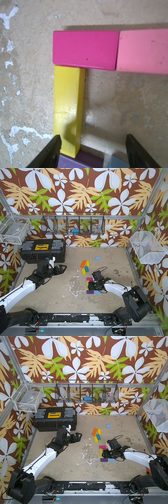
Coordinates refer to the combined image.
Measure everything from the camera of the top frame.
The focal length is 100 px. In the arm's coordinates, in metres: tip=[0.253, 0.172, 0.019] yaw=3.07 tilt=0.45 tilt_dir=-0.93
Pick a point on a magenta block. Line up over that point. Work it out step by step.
Magenta block: at (84, 49)
Where the gripper would land: (96, 133)
Offset right in the picture ≈ -0.007 m
Offset up in the picture ≈ 0.080 m
Picture right, in the arm's axes = (cos(yaw), sin(yaw)) = (cos(3.07), sin(3.07)) = (-0.997, 0.072)
Picture up, in the arm's axes = (-sin(yaw), cos(yaw)) = (-0.072, -0.997)
Move = offset right × picture right + offset up × picture up = -0.007 × (-0.997, 0.072) + 0.080 × (-0.072, -0.997) = (0.001, -0.080) m
Goal = tip + move = (0.253, 0.172) + (0.001, -0.080) = (0.254, 0.092) m
Length of the move = √(0.001² + (-0.080)²) = 0.080 m
Lined up before the move (within 0.02 m)? 0.080 ≥ 0.02, so no
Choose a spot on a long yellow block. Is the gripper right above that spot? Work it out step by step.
Long yellow block: at (66, 106)
Where the gripper would land: (96, 133)
Offset right in the picture ≈ -0.026 m
Offset up in the picture ≈ 0.030 m
Picture right, in the arm's axes = (cos(yaw), sin(yaw)) = (cos(3.07), sin(3.07)) = (-0.997, 0.072)
Picture up, in the arm's axes = (-sin(yaw), cos(yaw)) = (-0.072, -0.997)
Move = offset right × picture right + offset up × picture up = -0.026 × (-0.997, 0.072) + 0.030 × (-0.072, -0.997) = (0.024, -0.032) m
Goal = tip + move = (0.253, 0.172) + (0.024, -0.032) = (0.277, 0.140) m
Length of the move = √(0.024² + (-0.032)²) = 0.040 m
Lined up (within 0.02 m)? 0.040 ≥ 0.02, so no
